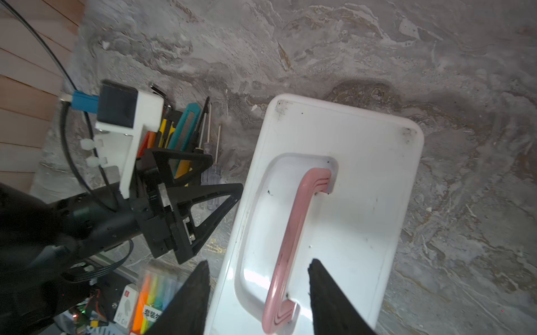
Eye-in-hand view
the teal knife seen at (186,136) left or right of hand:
left
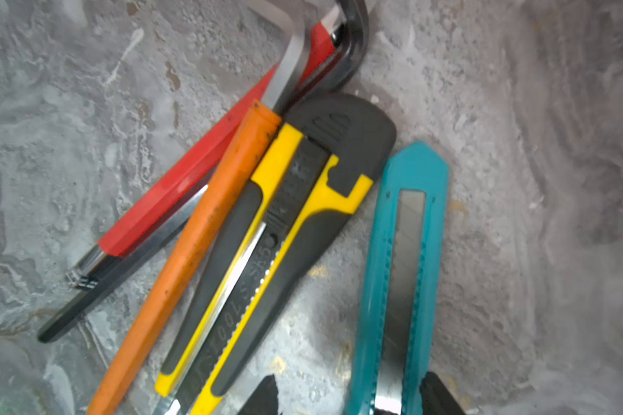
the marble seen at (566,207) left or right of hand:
right
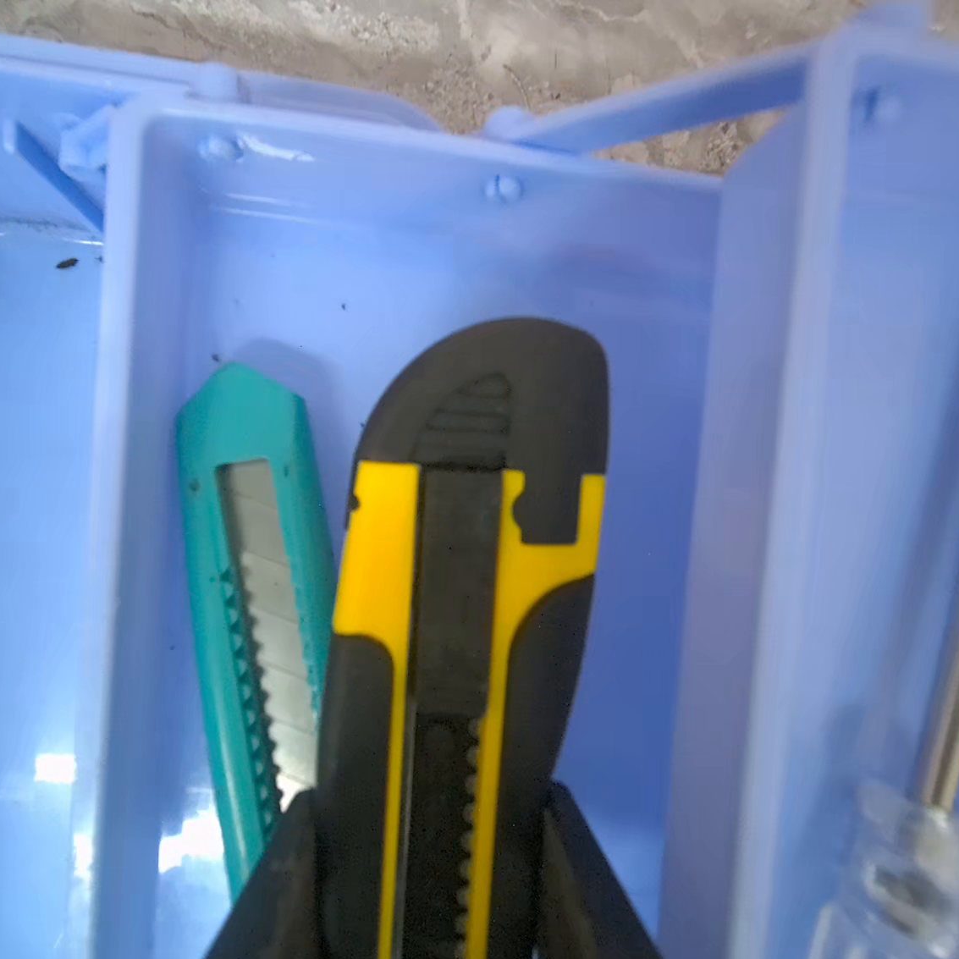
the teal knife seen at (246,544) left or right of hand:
left
